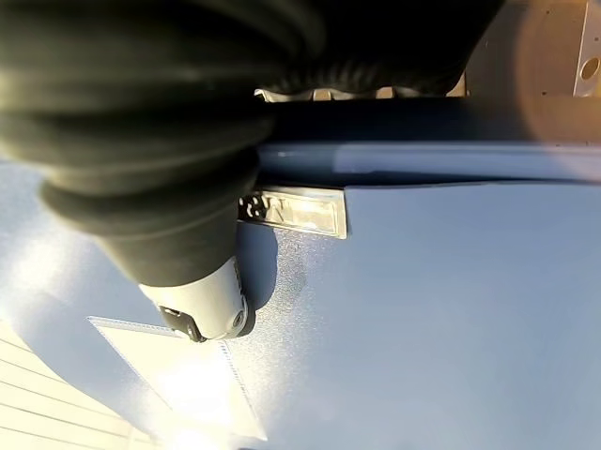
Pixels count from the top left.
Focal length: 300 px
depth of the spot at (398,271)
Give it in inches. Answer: around 3.8 inches
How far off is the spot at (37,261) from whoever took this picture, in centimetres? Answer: around 17.9 centimetres
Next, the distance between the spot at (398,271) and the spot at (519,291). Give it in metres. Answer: around 0.034 metres
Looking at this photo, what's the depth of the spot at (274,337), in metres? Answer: around 0.139 metres
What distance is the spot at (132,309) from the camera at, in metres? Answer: around 0.161 metres
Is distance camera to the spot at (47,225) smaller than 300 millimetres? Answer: yes
